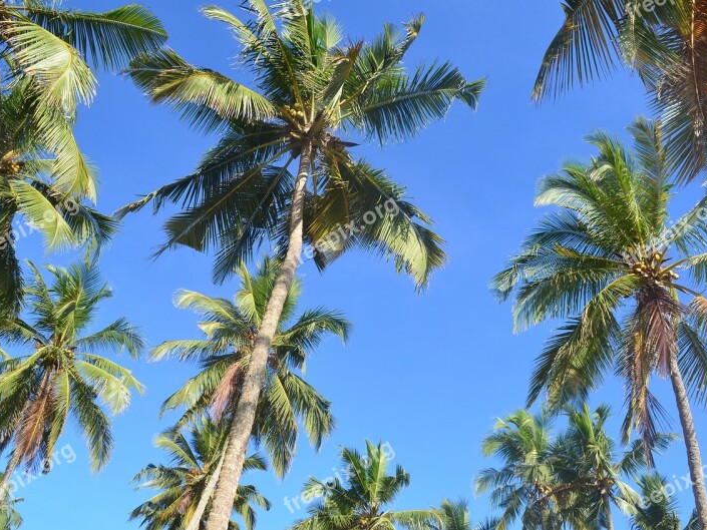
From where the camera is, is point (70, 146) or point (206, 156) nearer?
point (70, 146)

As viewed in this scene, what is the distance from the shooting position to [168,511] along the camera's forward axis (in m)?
24.2

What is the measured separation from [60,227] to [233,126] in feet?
12.7

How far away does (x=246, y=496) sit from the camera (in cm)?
2690

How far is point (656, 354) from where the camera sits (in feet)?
44.7

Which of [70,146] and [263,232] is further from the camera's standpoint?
[263,232]

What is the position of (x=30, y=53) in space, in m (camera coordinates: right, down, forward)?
(-4.20, -2.76, 9.08)

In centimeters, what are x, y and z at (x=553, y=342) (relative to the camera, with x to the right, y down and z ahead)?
(438, 169, 1512)

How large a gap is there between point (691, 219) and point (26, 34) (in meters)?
13.5

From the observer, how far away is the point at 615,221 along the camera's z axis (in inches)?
595

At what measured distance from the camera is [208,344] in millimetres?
22222

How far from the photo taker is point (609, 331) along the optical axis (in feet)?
48.7

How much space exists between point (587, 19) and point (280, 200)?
28.8 ft

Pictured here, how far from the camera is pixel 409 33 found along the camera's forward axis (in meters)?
13.3

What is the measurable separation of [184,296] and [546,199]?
38.2ft

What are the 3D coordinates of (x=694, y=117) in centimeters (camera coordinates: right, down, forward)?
(389, -168, 783)

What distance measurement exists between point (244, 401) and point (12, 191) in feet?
27.2

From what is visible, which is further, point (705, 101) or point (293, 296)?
point (293, 296)

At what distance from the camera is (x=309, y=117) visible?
13242mm

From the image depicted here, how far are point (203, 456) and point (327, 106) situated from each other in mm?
17383

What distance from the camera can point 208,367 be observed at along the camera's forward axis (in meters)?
21.7

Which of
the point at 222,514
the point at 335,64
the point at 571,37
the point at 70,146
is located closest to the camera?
the point at 571,37

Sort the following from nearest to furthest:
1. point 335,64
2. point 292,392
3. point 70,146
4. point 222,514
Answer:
point 222,514 → point 70,146 → point 335,64 → point 292,392
